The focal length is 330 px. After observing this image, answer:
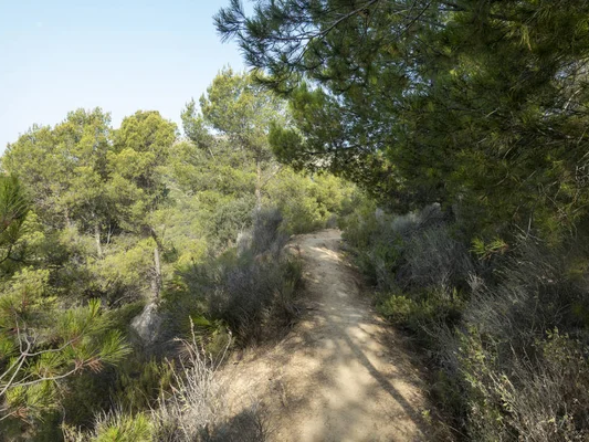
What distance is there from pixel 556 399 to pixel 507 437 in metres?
0.40

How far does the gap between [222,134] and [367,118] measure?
12.4 m

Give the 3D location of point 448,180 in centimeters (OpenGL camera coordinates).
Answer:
(122, 32, -257)

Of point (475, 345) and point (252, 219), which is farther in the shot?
point (252, 219)

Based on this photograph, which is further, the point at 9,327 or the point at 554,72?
the point at 9,327

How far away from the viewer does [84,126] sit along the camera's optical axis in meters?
16.8

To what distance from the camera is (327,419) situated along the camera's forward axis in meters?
3.35

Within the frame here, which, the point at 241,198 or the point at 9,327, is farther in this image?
the point at 241,198

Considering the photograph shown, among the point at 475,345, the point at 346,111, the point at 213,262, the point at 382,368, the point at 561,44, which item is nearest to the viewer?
the point at 561,44

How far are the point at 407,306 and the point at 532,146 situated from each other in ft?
11.4

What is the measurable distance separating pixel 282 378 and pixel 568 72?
3879 millimetres

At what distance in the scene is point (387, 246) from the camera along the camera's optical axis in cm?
724

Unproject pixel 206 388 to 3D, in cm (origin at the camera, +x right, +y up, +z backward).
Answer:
(-69, -132, -265)

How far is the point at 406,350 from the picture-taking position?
4396mm

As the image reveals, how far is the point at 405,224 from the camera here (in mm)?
8524

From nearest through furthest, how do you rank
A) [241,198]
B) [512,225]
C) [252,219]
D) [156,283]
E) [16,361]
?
[16,361]
[512,225]
[156,283]
[252,219]
[241,198]

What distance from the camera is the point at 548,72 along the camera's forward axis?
168 cm

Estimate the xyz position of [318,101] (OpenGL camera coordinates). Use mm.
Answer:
(423, 2047, -5654)

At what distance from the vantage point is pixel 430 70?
332 cm

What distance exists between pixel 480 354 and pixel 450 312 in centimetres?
215

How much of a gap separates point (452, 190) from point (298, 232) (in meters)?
11.8

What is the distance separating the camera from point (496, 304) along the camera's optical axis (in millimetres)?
3101

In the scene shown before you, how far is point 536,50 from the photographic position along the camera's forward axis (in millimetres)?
1543
